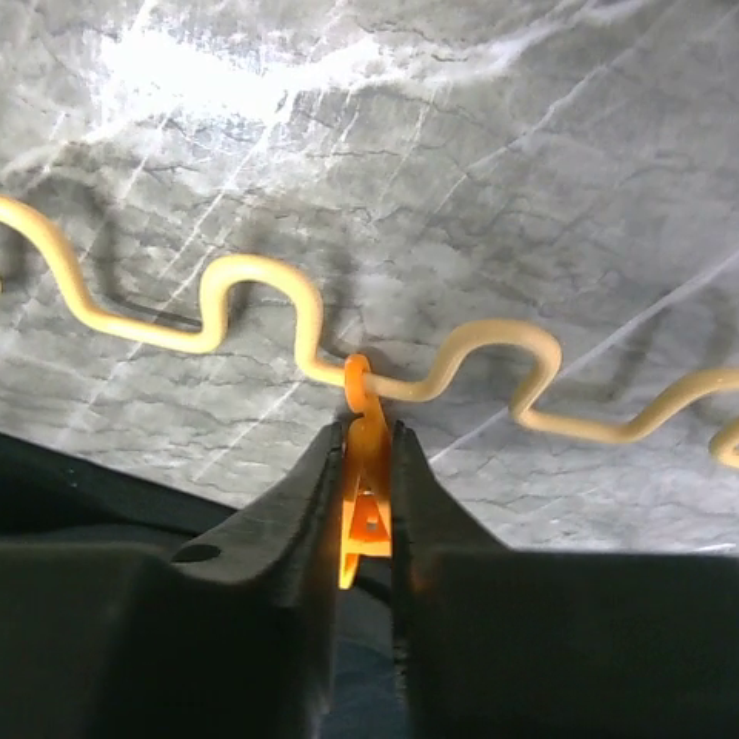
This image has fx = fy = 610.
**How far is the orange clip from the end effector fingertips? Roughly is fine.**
18 mm.

